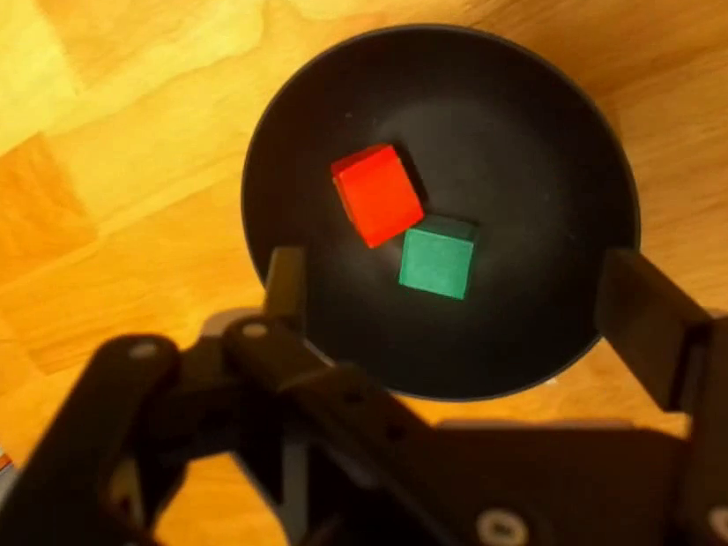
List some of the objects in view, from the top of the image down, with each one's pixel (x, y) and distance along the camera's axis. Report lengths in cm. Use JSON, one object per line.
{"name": "black bowl", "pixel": [491, 135], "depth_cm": 31.5}
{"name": "red cube", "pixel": [373, 184], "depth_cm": 32.0}
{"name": "green cube", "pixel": [437, 254], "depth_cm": 32.8}

